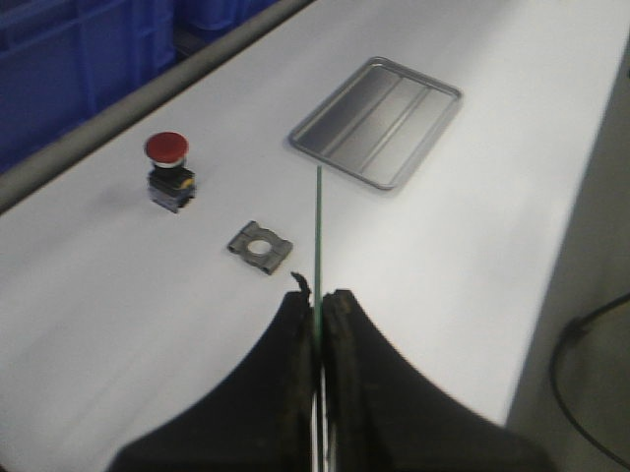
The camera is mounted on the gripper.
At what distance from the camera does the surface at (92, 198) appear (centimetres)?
49 cm.
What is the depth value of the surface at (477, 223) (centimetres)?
53 cm.
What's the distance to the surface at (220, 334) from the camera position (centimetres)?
41 cm.
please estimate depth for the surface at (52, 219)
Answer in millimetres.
471 mm.
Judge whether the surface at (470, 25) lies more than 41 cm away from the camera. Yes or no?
Yes.
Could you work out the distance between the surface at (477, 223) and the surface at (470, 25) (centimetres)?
45 cm.
